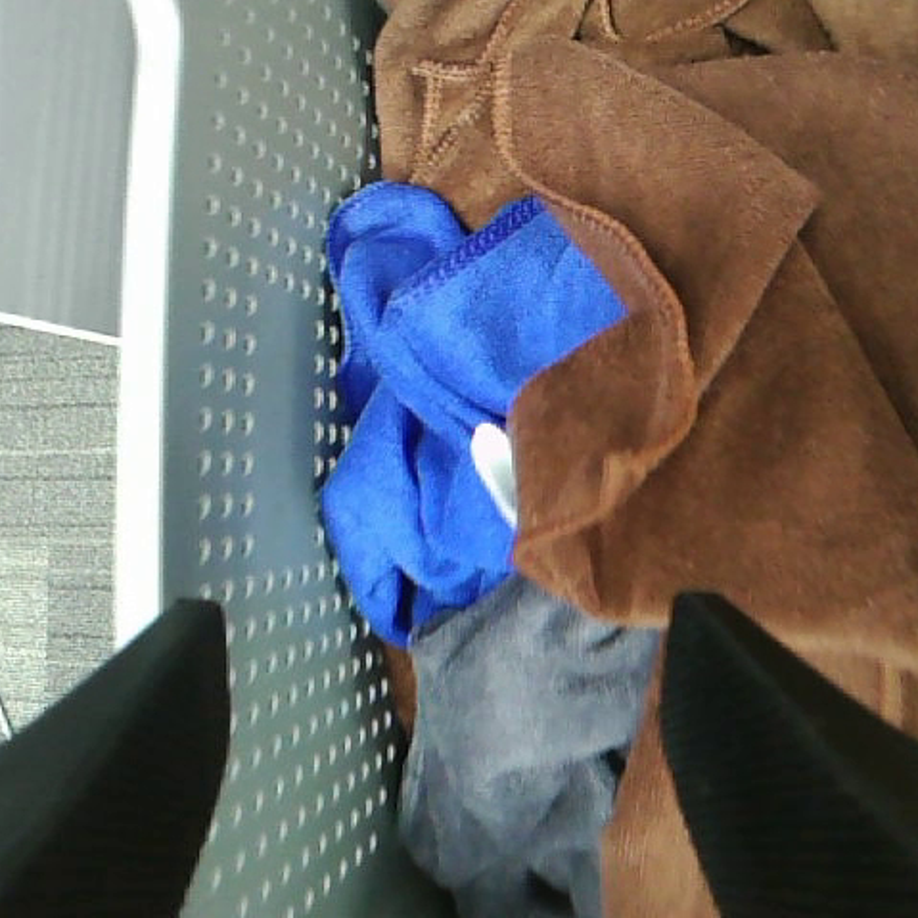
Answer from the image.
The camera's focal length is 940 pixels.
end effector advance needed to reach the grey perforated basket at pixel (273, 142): 16 centimetres
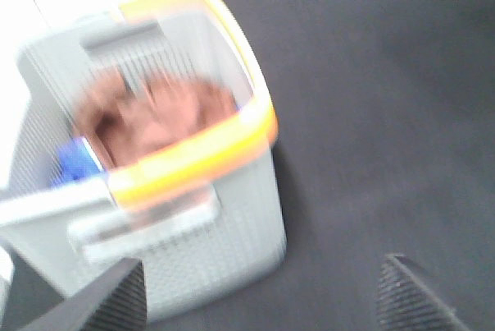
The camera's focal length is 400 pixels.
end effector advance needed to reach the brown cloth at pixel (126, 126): 38 centimetres
